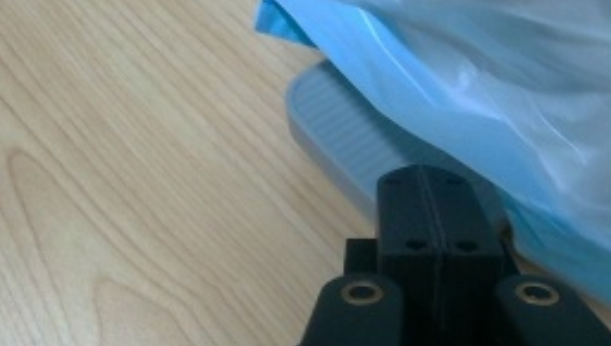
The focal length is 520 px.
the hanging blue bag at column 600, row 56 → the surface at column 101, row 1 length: 19.4 centimetres
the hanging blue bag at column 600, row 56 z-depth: 7.5 centimetres
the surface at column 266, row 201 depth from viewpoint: 15.9 centimetres
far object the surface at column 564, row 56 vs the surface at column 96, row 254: The surface at column 96, row 254
